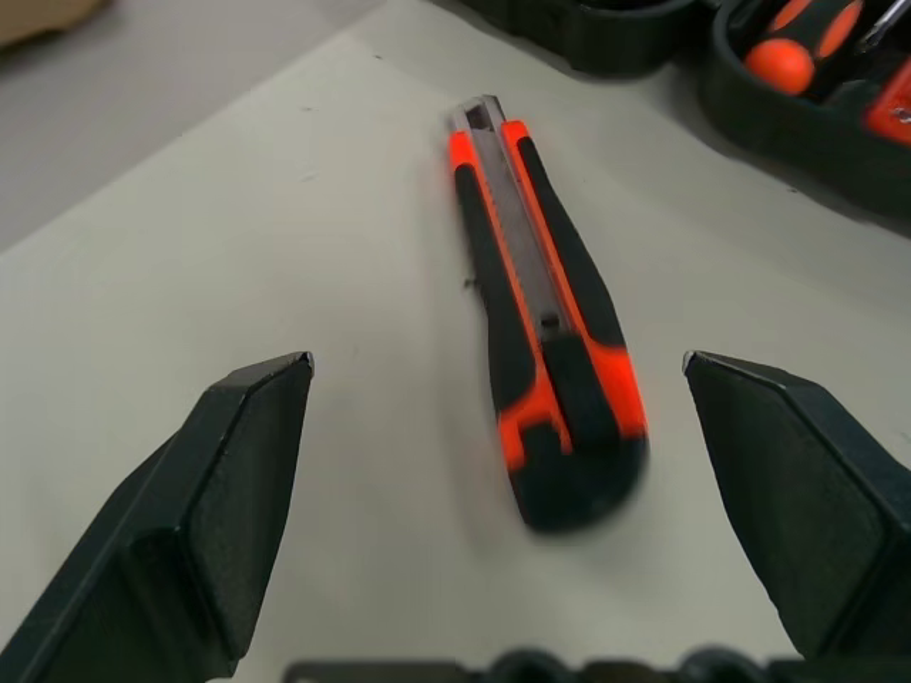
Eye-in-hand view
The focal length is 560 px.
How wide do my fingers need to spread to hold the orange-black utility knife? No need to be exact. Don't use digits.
Thirty-one millimetres.
